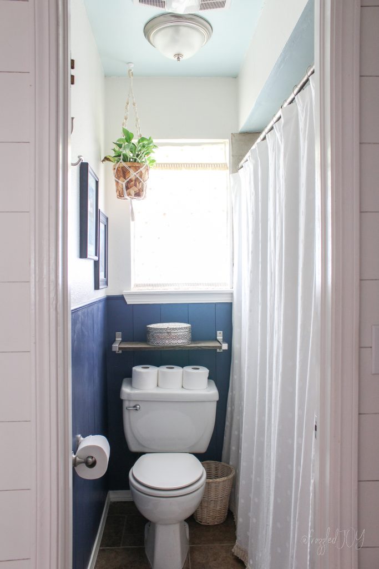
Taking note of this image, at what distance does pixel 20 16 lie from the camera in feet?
2.84

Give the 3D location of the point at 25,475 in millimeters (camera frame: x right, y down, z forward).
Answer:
(-336, 393, 877)

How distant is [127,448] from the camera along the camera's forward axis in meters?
2.55

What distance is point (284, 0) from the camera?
1553 mm

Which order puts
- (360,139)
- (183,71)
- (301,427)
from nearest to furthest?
(360,139)
(301,427)
(183,71)

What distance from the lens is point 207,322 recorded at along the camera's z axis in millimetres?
2578

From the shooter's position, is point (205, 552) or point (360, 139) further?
point (205, 552)

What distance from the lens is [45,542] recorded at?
2.88ft

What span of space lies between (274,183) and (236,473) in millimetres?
1597

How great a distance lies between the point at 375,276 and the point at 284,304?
0.60 m

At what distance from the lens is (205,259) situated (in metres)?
2.67

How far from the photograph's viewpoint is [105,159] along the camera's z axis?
2.27 meters

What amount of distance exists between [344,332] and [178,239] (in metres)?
1.85

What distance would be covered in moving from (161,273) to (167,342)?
48cm

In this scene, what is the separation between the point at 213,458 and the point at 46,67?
2.31m

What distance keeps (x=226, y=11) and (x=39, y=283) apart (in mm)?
1638

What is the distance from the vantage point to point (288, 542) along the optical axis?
149 centimetres

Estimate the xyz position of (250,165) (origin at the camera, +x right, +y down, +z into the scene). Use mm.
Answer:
(294, -571, 2059)

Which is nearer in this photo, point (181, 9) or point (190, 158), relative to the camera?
point (181, 9)

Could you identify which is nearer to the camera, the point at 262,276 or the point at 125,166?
the point at 262,276

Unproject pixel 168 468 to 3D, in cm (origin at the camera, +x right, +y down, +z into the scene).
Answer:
(-10, 86, 201)

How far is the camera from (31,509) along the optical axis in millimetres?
878

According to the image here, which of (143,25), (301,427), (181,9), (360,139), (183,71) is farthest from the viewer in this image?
(183,71)
